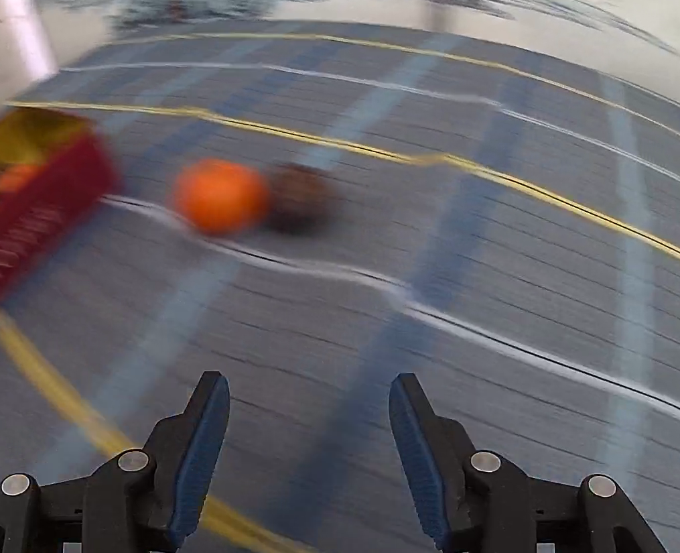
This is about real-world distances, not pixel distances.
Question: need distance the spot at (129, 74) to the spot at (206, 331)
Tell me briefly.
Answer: Best guess: 0.408 meters.

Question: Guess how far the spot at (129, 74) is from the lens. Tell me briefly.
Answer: Depth: 0.409 meters.

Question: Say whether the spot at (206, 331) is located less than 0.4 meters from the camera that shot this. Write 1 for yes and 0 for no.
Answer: 1

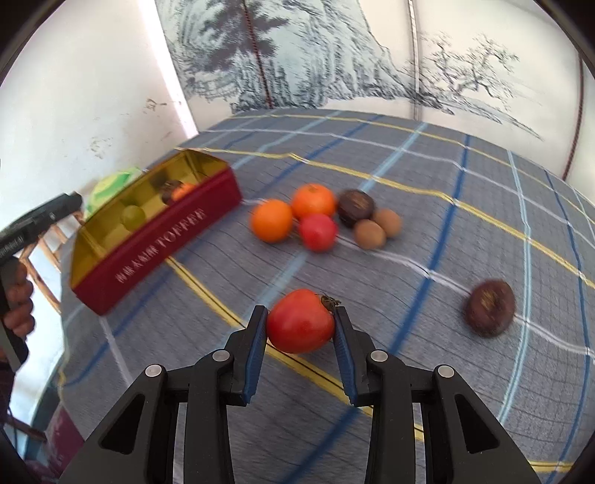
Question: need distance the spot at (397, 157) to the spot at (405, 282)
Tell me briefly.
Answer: Best guess: 0.215 meters.

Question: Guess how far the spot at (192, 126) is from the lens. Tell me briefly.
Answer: Depth: 0.940 meters.

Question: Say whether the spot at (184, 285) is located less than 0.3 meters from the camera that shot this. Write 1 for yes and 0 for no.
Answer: 1

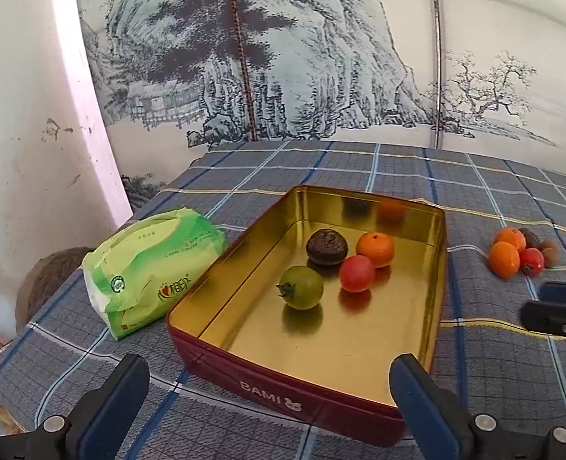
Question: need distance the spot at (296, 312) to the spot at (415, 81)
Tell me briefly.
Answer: Best guess: 0.698 meters.

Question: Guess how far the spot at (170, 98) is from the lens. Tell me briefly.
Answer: Depth: 0.798 meters.

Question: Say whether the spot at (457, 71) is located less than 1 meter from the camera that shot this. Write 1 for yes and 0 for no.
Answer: 1

